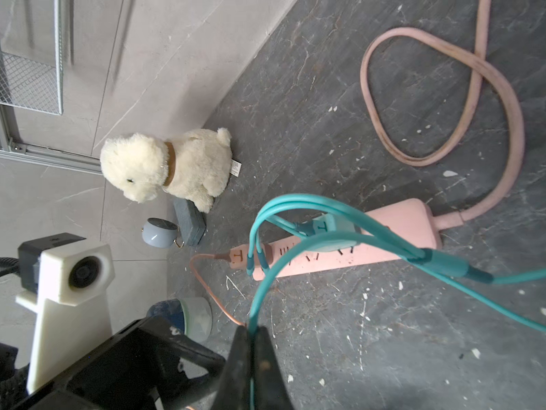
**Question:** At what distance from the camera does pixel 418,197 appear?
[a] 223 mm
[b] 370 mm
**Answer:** [a] 223 mm

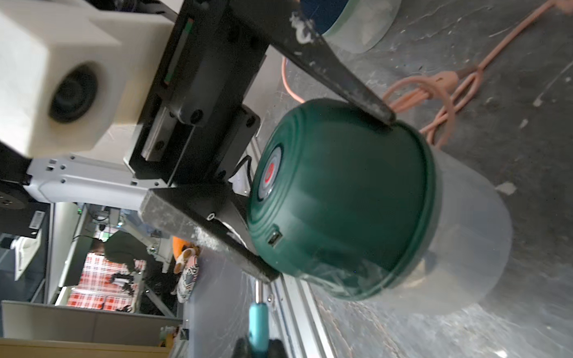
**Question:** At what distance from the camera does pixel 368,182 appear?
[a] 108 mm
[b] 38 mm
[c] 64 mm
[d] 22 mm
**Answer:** [a] 108 mm

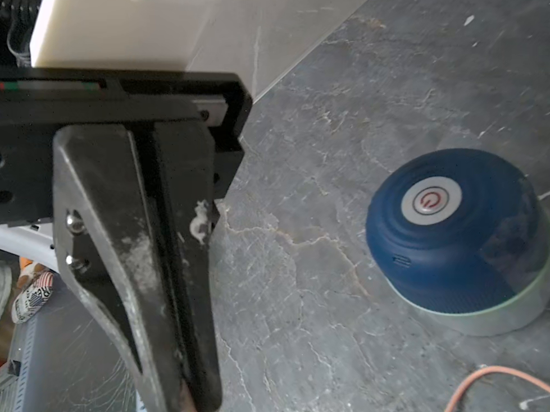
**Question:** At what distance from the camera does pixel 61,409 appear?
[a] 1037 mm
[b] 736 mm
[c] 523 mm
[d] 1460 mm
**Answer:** [c] 523 mm

